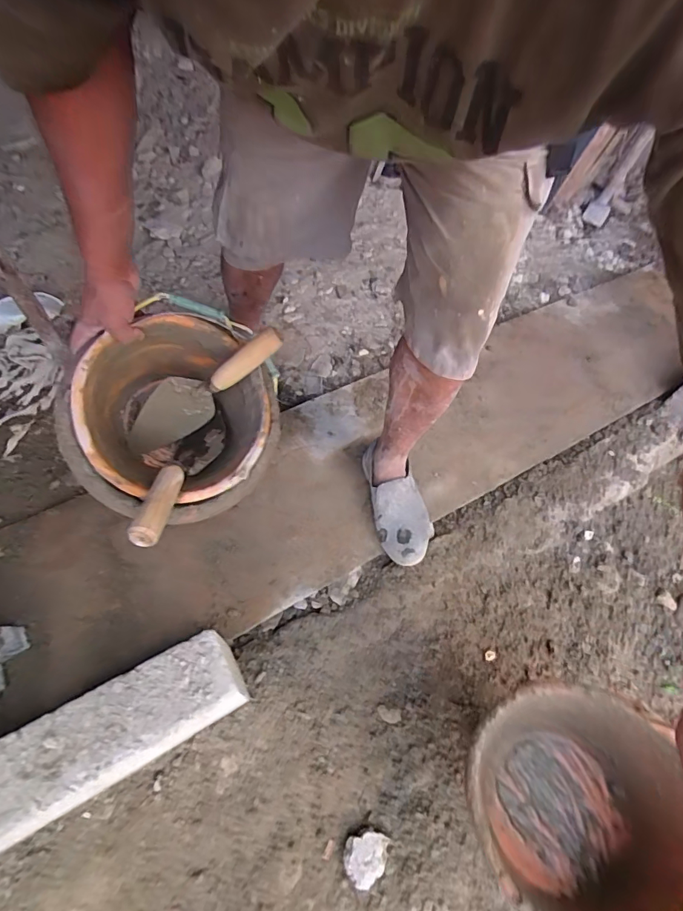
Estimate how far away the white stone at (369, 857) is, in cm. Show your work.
Edge pixels: (366, 830), (366, 891)
Physical span ~ 9.3 cm
Span in pixels = 891 - 830 = 61 px
Focal length ~ 450 px
Depth = focal length * physical span / span in pixels = 450 * 9.3 / 61 = 68.6 cm
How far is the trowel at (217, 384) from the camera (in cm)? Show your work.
Edge pixels: (276, 330), (148, 465)
Physical span ~ 27.7 cm
Span in pixels = sqrt((276 - 148)**2 + (465 - 330)**2) = 186 px
Depth = focal length * physical span / span in pixels = 450 * 27.7 / 186 = 67.0 cm
